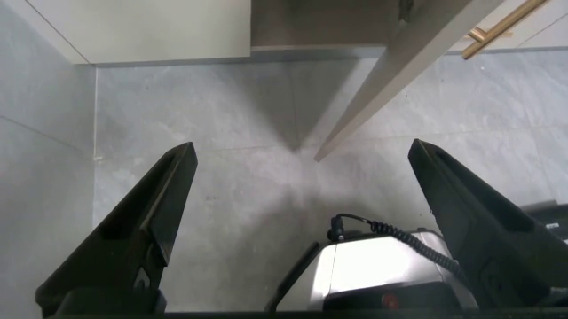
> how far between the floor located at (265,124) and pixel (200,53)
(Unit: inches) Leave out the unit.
9.9
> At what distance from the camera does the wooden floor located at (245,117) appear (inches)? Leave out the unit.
Not in frame.
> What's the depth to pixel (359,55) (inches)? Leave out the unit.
34.3
